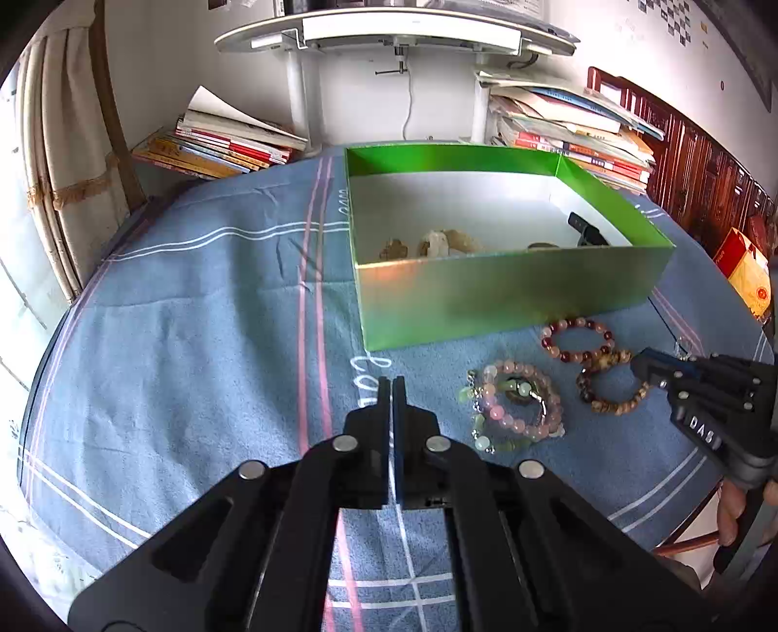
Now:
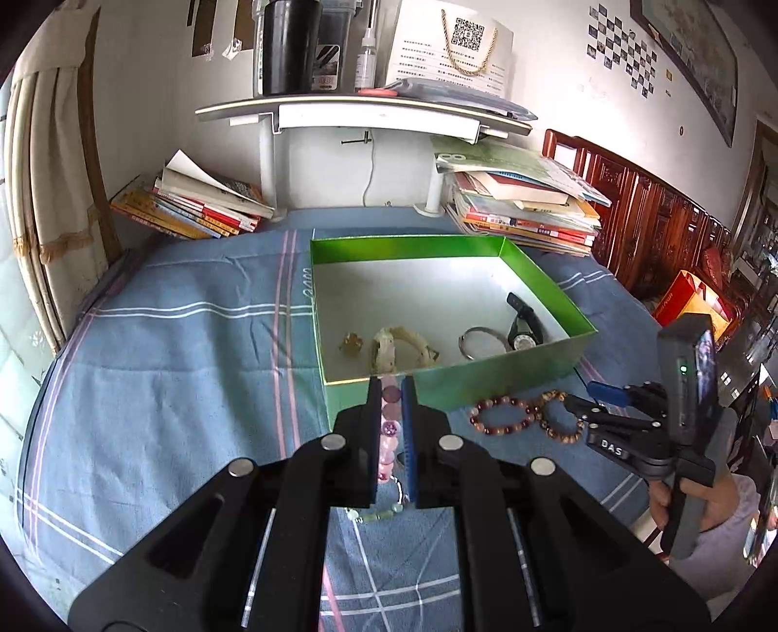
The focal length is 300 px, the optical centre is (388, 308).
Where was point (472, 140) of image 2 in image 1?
[515, 51]
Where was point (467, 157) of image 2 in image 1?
[512, 76]
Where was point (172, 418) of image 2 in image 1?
[176, 347]
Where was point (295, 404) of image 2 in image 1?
[323, 320]
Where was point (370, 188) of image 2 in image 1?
[409, 122]
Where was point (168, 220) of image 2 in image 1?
[194, 162]
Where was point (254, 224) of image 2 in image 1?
[286, 156]
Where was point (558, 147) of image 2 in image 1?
[602, 86]
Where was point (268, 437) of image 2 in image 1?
[286, 356]
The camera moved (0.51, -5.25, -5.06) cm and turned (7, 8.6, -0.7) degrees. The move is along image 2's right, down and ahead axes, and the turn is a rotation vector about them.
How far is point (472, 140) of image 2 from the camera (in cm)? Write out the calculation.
Same point in image 1: (515, 51)
Lens distortion: too large to triangulate
Depth: about 33.7 cm
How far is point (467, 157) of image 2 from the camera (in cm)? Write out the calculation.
Same point in image 1: (512, 76)
Lens distortion: too large to triangulate
Depth: about 41.4 cm
